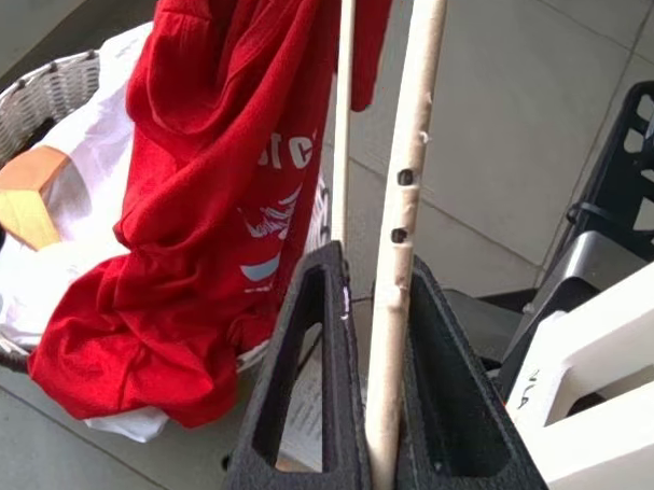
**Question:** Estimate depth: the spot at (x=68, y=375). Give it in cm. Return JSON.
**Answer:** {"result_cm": 57.1}

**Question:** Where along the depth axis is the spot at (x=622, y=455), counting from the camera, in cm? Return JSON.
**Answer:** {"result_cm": 35.5}

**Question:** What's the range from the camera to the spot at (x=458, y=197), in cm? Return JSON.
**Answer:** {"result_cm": 125.0}

